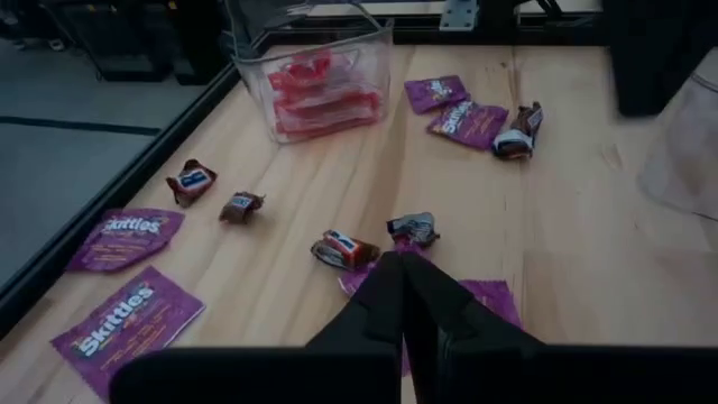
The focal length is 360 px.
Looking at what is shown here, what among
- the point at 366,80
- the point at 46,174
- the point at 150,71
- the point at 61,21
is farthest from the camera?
the point at 61,21

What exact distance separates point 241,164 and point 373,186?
153mm

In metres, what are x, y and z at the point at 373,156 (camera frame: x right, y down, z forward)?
(0.012, -0.052, 0.387)

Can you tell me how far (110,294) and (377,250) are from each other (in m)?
0.225

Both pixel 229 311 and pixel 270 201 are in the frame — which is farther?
pixel 270 201

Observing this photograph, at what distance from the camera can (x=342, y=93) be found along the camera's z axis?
0.404 m

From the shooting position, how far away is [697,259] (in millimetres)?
266

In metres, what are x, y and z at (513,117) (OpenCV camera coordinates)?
(0.171, -0.099, 0.408)

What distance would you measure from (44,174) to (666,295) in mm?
2424

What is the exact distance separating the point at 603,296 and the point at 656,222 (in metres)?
0.093

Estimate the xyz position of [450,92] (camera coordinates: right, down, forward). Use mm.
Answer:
(108, -137, 440)

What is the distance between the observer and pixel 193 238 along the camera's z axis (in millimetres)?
333

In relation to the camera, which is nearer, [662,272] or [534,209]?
[662,272]

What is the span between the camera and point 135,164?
1.294 feet

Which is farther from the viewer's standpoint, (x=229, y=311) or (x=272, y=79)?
(x=272, y=79)

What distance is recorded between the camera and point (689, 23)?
5.11 inches

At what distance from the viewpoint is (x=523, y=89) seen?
17.53 inches

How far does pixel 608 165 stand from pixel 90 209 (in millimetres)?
499

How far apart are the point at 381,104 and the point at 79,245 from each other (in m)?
0.335

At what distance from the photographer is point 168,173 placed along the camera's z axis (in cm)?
40.4

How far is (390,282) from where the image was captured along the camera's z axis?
0.082 meters

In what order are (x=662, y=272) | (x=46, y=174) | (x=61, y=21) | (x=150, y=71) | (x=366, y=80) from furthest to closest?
1. (x=61, y=21)
2. (x=150, y=71)
3. (x=46, y=174)
4. (x=366, y=80)
5. (x=662, y=272)

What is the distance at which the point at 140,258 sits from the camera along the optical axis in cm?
31.9
